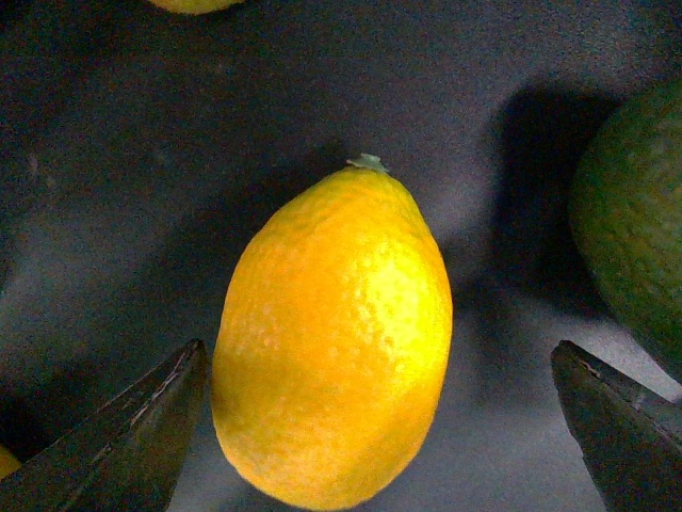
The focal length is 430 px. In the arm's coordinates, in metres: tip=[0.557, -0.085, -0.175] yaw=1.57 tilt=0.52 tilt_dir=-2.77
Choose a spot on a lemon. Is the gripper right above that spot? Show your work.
Lemon: pixel (333, 340)
Spot straight below the gripper: (374, 356)
Offset right in the image ≈ -0.005 m
Offset up in the image ≈ 0.009 m
Image right, in the arm's axes = (cos(yaw), sin(yaw)) = (cos(1.57), sin(1.57)) = (0.001, 1.000)
Image up, in the arm's axes = (-sin(yaw), cos(yaw)) = (-1.000, 0.001)
Move = offset right × image right + offset up × image up = -0.005 × (0.001, 1.000) + 0.009 × (-1.000, 0.001) = (-0.009, -0.005) m
Goal = tip + move = (0.557, -0.085) + (-0.009, -0.005) = (0.548, -0.090) m
Length of the move = √((-0.009)² + (-0.005)²) = 0.010 m
Lined up (within 0.02 m)? 0.010 < 0.02, so yes
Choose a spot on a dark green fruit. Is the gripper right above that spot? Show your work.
Dark green fruit: pixel (633, 235)
Spot straight below the gripper: (374, 356)
Offset right in the image ≈ 0.052 m
Offset up in the image ≈ 0.030 m
Image right, in the arm's axes = (cos(yaw), sin(yaw)) = (cos(1.57), sin(1.57)) = (0.001, 1.000)
Image up, in the arm's axes = (-sin(yaw), cos(yaw)) = (-1.000, 0.001)
Move = offset right × image right + offset up × image up = 0.052 × (0.001, 1.000) + 0.030 × (-1.000, 0.001) = (-0.030, 0.052) m
Goal = tip + move = (0.557, -0.085) + (-0.030, 0.052) = (0.527, -0.033) m
Length of the move = √((-0.030)² + 0.052²) = 0.060 m
Lined up (within 0.02 m)? 0.060 ≥ 0.02, so no
